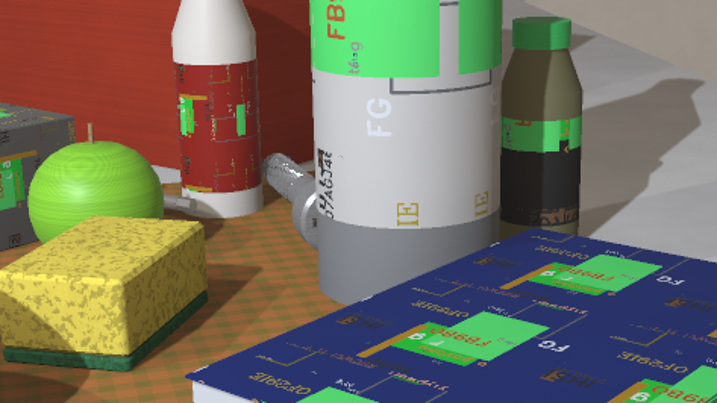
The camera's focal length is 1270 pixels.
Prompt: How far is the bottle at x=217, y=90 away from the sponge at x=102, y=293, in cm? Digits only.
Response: 23.4

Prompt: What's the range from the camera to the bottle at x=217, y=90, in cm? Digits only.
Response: 71.8

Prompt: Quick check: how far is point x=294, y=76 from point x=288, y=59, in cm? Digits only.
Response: 1.3

